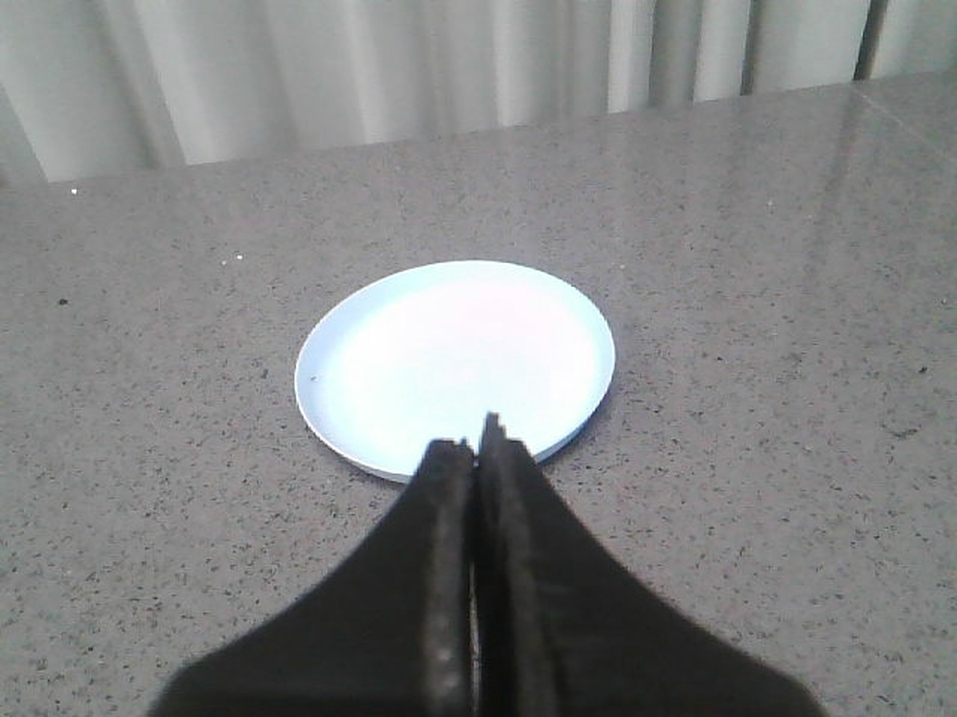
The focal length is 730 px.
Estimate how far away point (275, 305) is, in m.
0.514
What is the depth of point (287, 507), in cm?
37.5
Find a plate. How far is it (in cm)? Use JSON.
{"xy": [443, 344], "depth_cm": 46.3}
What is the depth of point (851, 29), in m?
0.711
